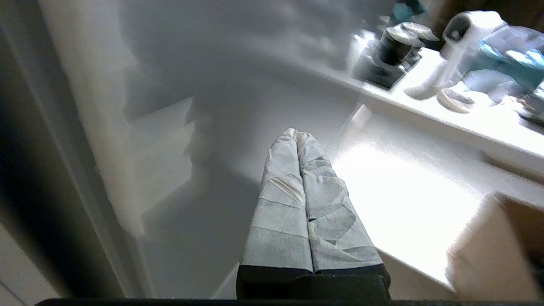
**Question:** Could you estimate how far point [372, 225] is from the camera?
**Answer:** 135.9 centimeters

